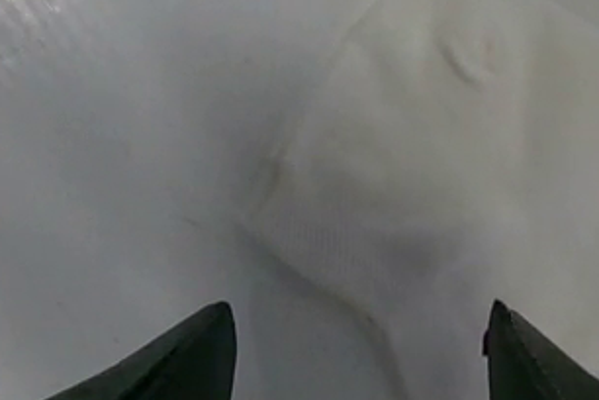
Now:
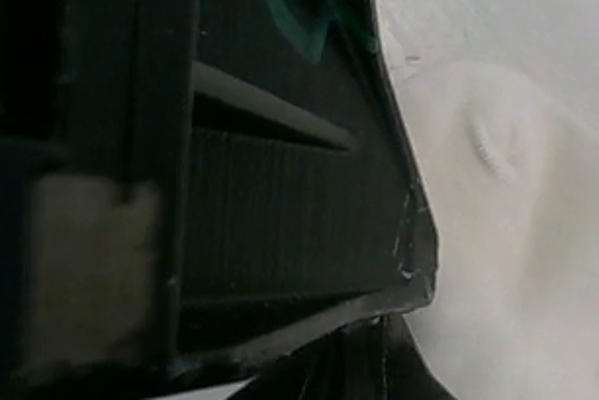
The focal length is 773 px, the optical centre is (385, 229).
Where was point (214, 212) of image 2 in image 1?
moved
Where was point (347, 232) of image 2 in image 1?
moved
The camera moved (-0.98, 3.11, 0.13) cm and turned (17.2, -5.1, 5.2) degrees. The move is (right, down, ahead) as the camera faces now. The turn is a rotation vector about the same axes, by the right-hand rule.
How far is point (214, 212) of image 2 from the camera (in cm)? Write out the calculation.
Match in image 1: it moved, so can't triangulate
Depth by eye ≈ 6.9 cm
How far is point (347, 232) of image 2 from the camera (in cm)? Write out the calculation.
Match in image 1: it moved, so can't triangulate
Depth by eye ≈ 9.9 cm
